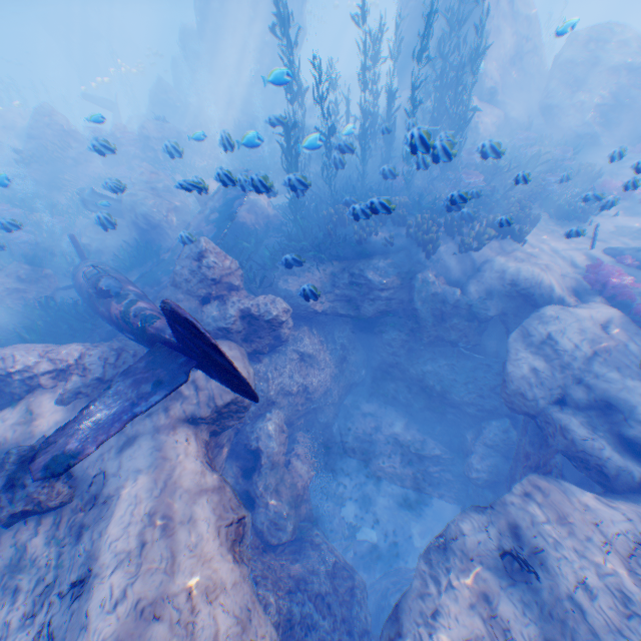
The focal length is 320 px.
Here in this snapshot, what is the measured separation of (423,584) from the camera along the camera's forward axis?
5598 millimetres

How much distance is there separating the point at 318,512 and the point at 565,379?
11.2 meters

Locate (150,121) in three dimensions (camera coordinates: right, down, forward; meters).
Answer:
(-10.63, -12.45, 20.06)

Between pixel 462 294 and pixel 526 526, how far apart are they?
260 inches

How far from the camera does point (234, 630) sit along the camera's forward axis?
423 cm

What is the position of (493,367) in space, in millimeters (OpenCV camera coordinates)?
(5660, 1526, 10500)

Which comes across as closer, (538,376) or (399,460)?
(538,376)

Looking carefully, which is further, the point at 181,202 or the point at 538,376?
the point at 181,202

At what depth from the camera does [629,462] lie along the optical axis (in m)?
6.56

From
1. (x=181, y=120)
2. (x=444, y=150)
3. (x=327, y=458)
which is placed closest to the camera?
(x=444, y=150)

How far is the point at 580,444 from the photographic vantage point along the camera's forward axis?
279 inches

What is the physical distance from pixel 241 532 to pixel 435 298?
8353mm

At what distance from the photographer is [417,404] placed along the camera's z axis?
12.5 m

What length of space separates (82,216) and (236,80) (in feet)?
66.2

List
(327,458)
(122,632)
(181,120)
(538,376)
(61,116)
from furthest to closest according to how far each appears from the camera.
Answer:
(181,120)
(61,116)
(327,458)
(538,376)
(122,632)

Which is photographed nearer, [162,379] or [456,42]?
[162,379]

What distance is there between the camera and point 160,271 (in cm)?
1108

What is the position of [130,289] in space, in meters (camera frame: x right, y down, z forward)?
(-4.79, -0.77, 8.09)

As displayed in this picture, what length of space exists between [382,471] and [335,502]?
12.7 feet

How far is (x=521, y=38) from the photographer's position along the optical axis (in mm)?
19219

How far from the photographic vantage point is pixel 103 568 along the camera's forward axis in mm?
4375

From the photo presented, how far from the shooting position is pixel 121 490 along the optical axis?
17.1 feet

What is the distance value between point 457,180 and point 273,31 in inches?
352
